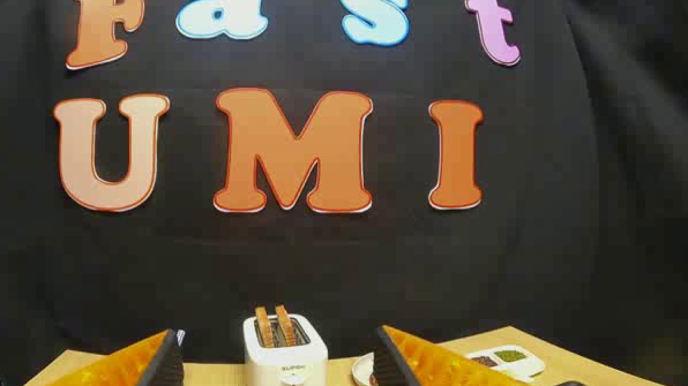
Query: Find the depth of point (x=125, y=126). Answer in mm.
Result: roughly 655 millimeters
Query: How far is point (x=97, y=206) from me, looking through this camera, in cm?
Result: roughly 63.5 centimeters
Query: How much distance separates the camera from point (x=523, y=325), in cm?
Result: roughly 92.5 centimeters
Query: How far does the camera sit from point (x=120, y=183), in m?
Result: roughly 0.651 meters
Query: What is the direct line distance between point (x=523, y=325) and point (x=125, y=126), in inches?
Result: roughly 45.2 inches
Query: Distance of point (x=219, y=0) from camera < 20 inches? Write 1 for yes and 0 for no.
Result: 0
